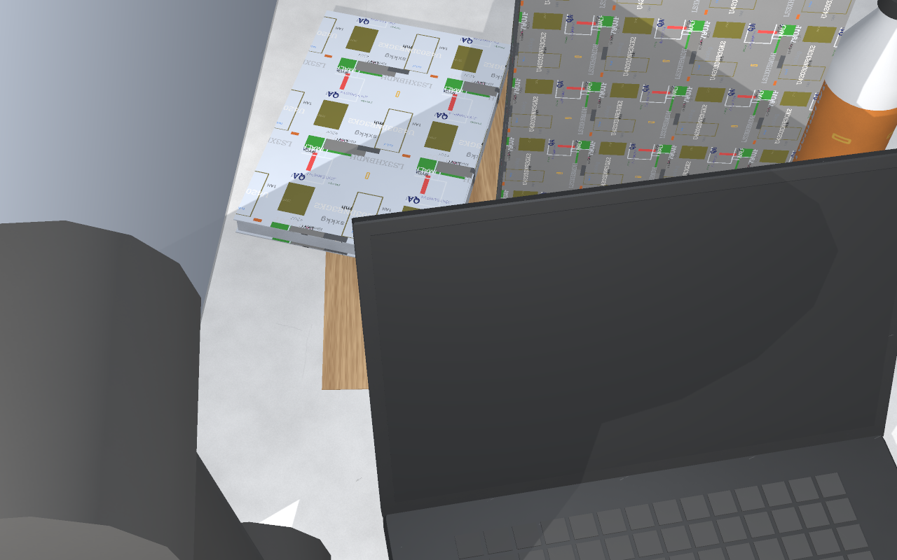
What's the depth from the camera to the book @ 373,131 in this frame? 0.975 metres
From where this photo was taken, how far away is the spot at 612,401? 0.770 metres
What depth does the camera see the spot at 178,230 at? 1.534 metres
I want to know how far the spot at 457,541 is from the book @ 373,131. 0.360 metres
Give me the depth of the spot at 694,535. 0.779 metres
